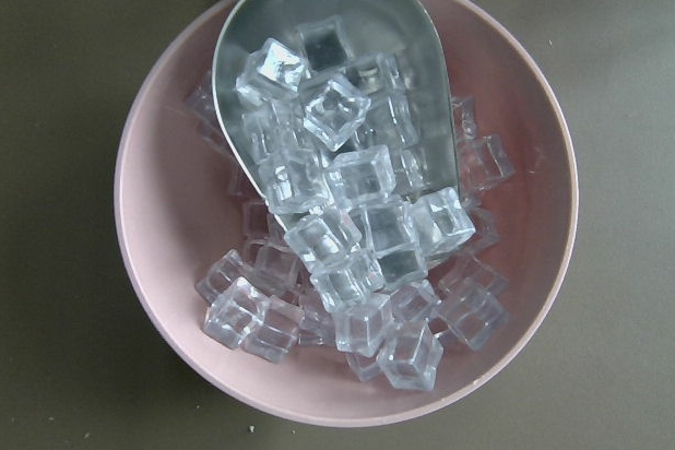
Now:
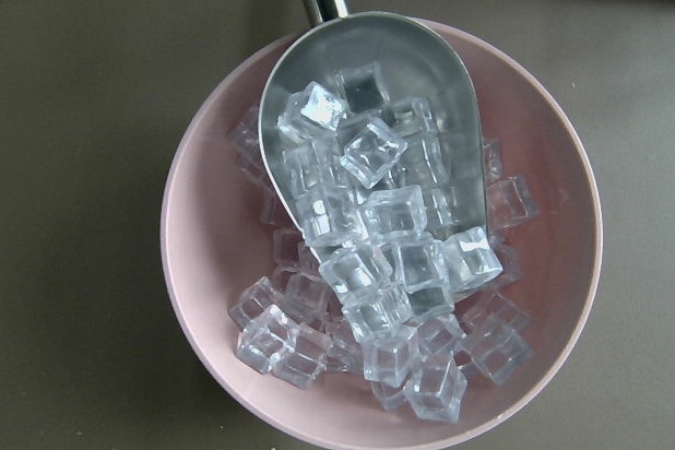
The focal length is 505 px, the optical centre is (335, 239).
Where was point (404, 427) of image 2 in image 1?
[379, 397]
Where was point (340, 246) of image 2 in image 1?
[307, 213]
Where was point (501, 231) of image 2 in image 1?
[477, 193]
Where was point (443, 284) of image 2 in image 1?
[415, 248]
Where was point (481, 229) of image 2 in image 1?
[452, 190]
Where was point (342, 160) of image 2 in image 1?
[304, 121]
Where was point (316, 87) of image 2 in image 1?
[273, 44]
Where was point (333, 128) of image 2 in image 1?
[295, 88]
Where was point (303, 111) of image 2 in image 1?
[260, 70]
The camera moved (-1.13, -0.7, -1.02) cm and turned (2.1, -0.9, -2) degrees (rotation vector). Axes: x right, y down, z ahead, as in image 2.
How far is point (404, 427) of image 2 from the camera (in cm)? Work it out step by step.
In image 1: (379, 397)
Lens distortion: small
With the camera's turn undone = (379, 397) rotated by (-2.1, 0.9, 2) degrees = (382, 419)
Shift in x = 382 - 404 = -22 px
Pixels from centre = 382 - 335 = 47 px
Depth = (focal length · move right - pixels from centre · move ahead) / shift = (505 · (-1.13) - 47 · (-1.02)) / (-22) = (-570.65 - (-47.94)) / (-22) = -522.71 / (-22) = 23.8 cm
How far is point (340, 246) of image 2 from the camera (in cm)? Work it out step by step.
In image 1: (307, 213)
Lens distortion: small
With the camera's turn undone = (307, 213) rotated by (-2.1, 0.9, 2) degrees = (316, 231)
Shift in x = 316 - 340 = -24 px
Pixels from centre = 316 - 335 = -19 px
Depth = (focal length · move right - pixels from centre · move ahead) / shift = (505 · (-1.13) - (-19) · (-1.02)) / (-24) = (-570.65 - 19.38) / (-24) = -590.03 / (-24) = 24.6 cm
